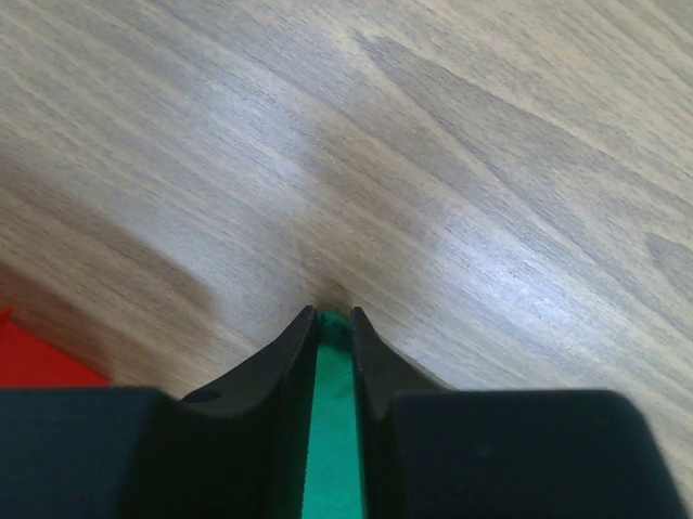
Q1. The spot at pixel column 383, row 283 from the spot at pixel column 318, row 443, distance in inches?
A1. 2.8

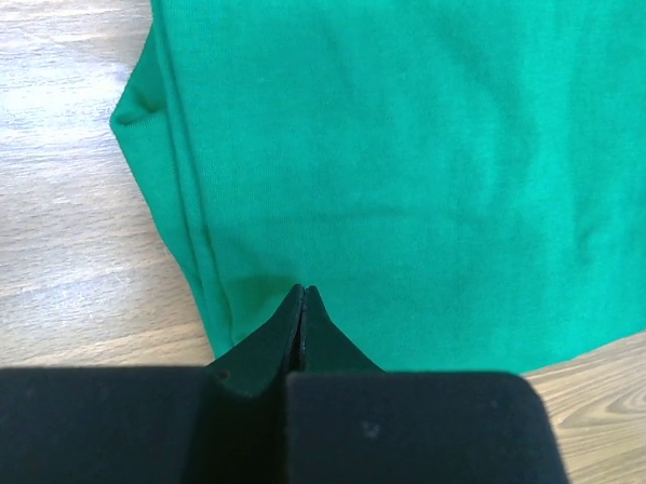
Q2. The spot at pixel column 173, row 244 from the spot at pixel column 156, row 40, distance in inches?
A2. 2.7

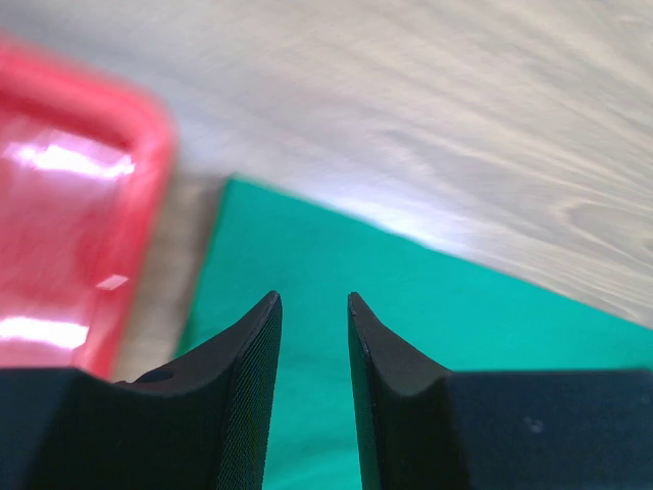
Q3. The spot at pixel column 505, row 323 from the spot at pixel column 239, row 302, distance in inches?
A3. 8.7

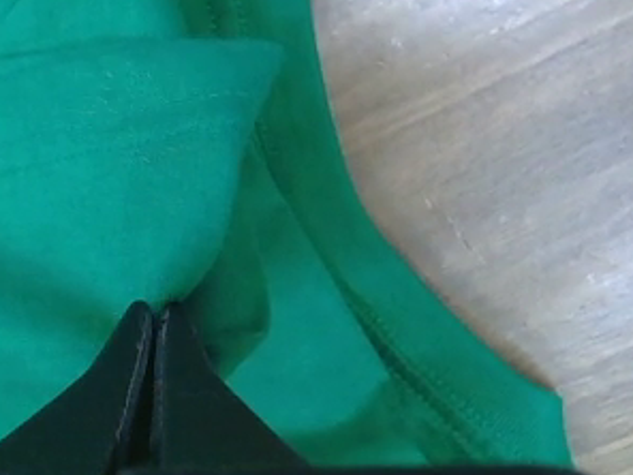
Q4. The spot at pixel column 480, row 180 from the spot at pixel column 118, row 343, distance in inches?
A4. 4.7

